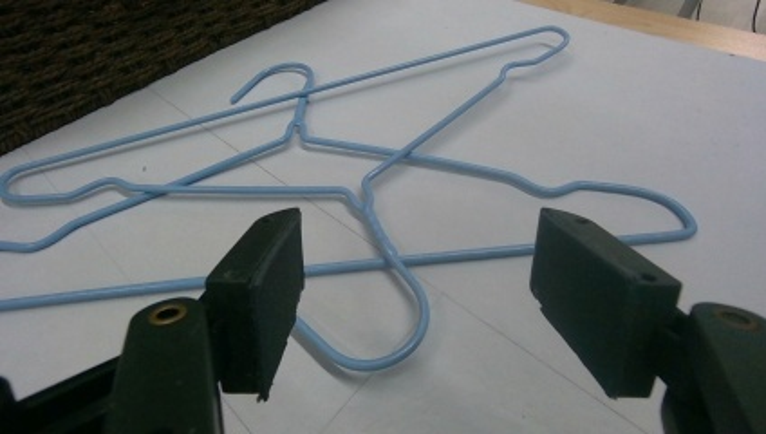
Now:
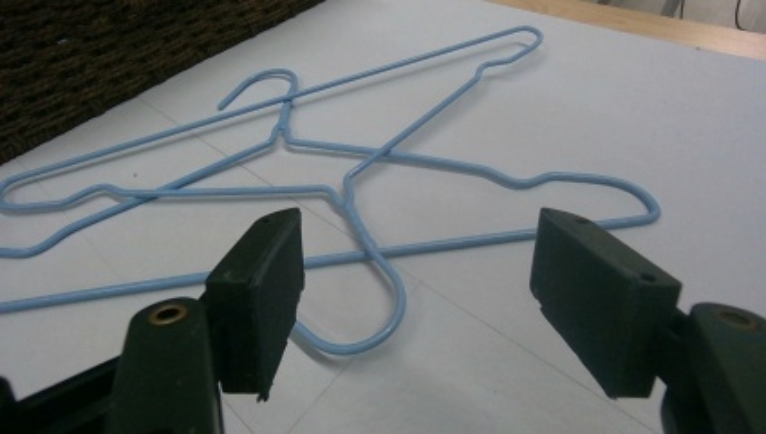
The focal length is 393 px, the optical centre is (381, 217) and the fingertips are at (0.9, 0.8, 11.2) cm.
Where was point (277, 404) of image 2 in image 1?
[291, 419]
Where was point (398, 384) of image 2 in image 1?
[420, 403]
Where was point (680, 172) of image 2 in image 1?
[716, 185]
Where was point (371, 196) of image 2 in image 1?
[390, 199]
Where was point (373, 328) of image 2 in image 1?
[393, 342]
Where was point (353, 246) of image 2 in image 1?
[372, 253]
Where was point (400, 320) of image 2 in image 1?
[423, 335]
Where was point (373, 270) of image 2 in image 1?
[393, 279]
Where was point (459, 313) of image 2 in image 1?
[485, 329]
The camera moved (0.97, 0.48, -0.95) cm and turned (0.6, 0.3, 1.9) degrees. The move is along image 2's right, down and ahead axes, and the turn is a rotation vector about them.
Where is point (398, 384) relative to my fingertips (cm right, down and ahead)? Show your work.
In image 1: (420, 403)
Lens distortion: small
Corrected for the turn = (420, 403) rotated by (-0.6, -0.3, -1.9) degrees = (424, 407)
Parallax in x = 424 − 398 = 26 px
Pixels from centre = 424 − 381 = 43 px
Depth = (focal length × move right − pixels from centre × move ahead) ÷ parallax = (393 × 0.97 − 43 × (-0.95)) ÷ 26 = (381.21 − (-40.85)) ÷ 26 = 422.06 ÷ 26 = 16.2 cm
Right of the camera = (x − centre x) × depth ÷ focal length = (398 − 381) × 16.2 ÷ 393 = 0.7 cm
Down from the camera = (y − centre y) × depth ÷ focal length = (384 − 217) × 16.2 ÷ 393 = 6.9 cm
From the fingertips = (right, down, depth) − fingertips = (0.7, 6.9, 16.2) − (0.9, 0.8, 11.2) = (-0.2, 6.1, 5.0) cm
Is that point where the fingertips would close? no
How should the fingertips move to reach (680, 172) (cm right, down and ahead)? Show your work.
In image 1: (716, 185)
Lens distortion: small
Corrected for the turn = (716, 185) rotated by (-0.6, -0.3, -1.9) degrees = (711, 178)
Parallax in x = 711 − 680 = 31 px
Pixels from centre = 711 − 381 = 330 px
Depth = (focal length × move right − pixels from centre × move ahead) ÷ parallax = (393 × 0.97 − 330 × (-0.95)) ÷ 31 = (381.21 − (-313.5)) ÷ 31 = 694.71 ÷ 31 = 22.4 cm
Right of the camera ≈ 17.2 cm
Down from the camera ≈ -2.6 cm
From the fingertips = (right, down, depth) − fingertips = (17.2, -2.6, 22.4) − (0.9, 0.8, 11.2) = (16.3, -3.4, 11.2) cm
Is that point where the fingertips would close? no
